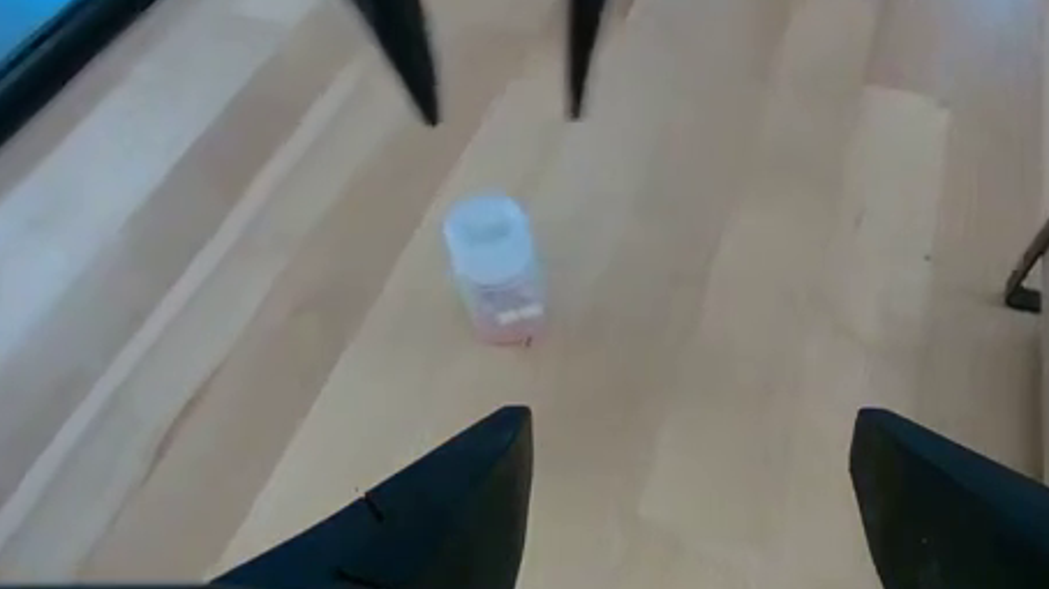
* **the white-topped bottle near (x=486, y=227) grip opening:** 3.2 cm.
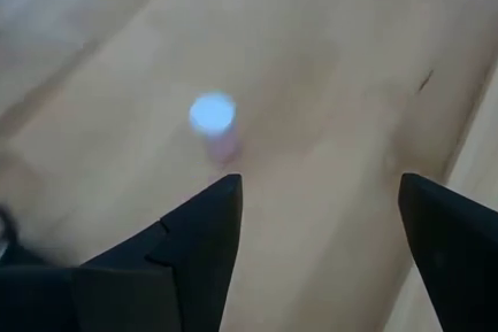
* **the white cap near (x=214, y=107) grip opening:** 2.7 cm.
